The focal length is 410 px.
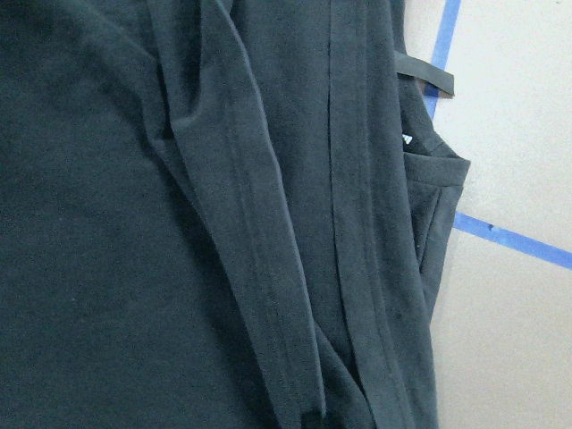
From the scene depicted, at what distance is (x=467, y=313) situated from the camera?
22.3cm

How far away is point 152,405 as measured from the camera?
0.193 meters

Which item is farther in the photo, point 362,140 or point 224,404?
point 362,140

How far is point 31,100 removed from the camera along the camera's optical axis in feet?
0.727

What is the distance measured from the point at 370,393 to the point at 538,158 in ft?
0.583

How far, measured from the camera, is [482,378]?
21.5cm

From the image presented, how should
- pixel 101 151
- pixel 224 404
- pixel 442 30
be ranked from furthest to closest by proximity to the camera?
pixel 442 30 > pixel 101 151 > pixel 224 404

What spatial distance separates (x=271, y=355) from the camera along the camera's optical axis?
0.611ft

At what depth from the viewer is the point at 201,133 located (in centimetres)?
20.4

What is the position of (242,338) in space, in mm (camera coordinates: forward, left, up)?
(197, 21, -60)

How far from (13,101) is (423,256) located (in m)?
0.234

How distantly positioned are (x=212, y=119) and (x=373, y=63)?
0.096 metres

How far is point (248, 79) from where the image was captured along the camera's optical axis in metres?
0.207

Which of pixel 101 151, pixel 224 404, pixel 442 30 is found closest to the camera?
pixel 224 404

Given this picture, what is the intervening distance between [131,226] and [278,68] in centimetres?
11.4

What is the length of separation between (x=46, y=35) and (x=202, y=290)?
164 millimetres

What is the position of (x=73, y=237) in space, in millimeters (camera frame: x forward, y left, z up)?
(206, 106, -12)

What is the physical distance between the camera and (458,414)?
0.208 m

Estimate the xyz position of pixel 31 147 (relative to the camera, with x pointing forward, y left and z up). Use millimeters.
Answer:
(215, 133, 34)

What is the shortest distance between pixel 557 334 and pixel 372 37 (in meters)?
0.194

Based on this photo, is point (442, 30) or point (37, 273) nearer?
point (37, 273)

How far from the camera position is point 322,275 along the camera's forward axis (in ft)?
0.673
